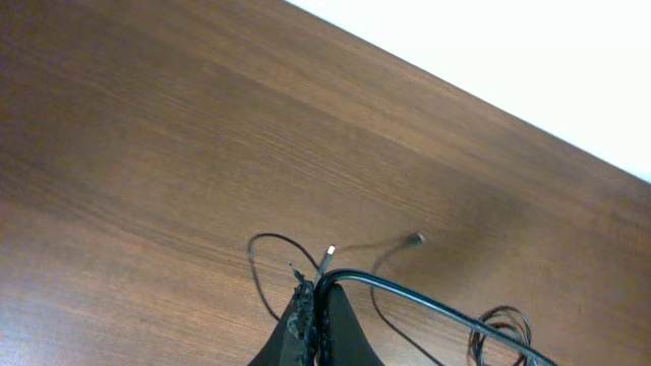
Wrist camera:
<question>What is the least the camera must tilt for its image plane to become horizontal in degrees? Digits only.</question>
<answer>17</answer>
